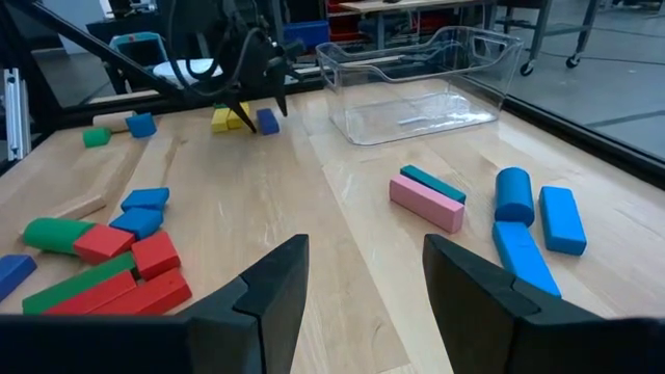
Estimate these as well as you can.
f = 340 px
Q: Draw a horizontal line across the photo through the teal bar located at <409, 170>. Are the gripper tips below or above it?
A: Below
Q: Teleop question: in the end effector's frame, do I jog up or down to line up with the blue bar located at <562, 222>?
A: down
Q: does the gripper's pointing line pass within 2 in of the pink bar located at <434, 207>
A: No
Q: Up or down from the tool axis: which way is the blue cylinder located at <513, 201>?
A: down
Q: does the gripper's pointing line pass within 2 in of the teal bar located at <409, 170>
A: No
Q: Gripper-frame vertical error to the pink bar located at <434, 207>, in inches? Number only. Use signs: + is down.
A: 2.5
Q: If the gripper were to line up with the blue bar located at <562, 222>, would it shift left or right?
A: right
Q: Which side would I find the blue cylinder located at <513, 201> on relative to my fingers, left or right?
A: right
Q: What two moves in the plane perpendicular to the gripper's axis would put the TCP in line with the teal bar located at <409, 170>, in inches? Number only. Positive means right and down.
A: (2.5, 1.8)
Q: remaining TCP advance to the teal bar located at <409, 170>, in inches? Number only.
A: 8.9
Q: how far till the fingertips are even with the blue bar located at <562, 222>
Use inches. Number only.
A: 5.8
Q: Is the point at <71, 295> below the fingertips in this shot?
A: Yes
